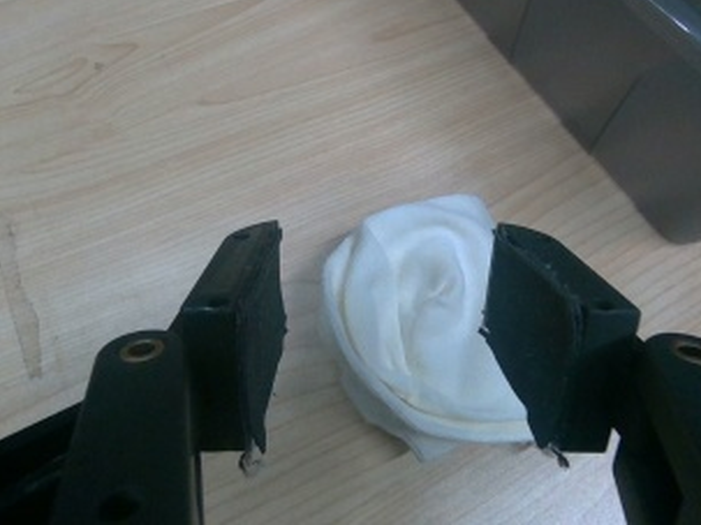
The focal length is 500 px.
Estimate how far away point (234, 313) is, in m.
0.075
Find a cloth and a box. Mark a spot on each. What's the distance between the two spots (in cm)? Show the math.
Cloth: pixel (417, 318), depth ≈ 16.7 cm
Box: pixel (660, 109), depth ≈ 17.3 cm
Offset in the image plane ≈ 11.1 cm
Depth offset = 17.3 - 16.7 = 0.6 cm
Distance = sqrt(offset in the image plane^2 + depth offset^2) = sqrt(11.1^2 + 0.6^2) = 11.1 cm
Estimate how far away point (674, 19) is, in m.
0.147
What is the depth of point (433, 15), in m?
0.257
